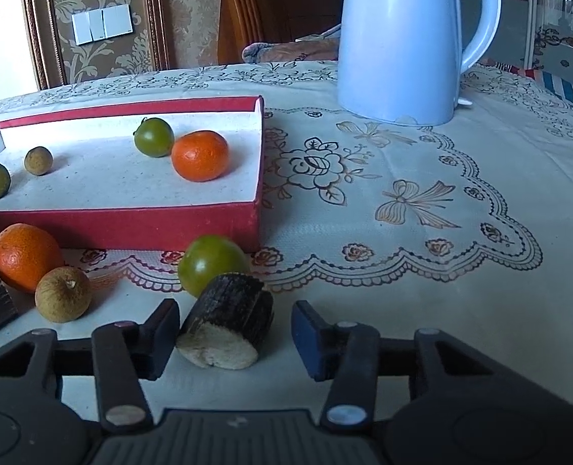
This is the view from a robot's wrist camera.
Distance between point <133, 107> and point <261, 354> please
A) 11.5 in
B) 19.6 in
=> A
how much farther is point <517, 44> compared to point <383, 201>
A) 44.1 in
B) 91.5 in
=> B
How far do you reckon point <312, 382> is from point <517, 44>?
A) 142.8 in
B) 225.4 in
=> A
Depth reading at point <261, 354>?
A) 6.3 in
B) 11.3 in
=> A
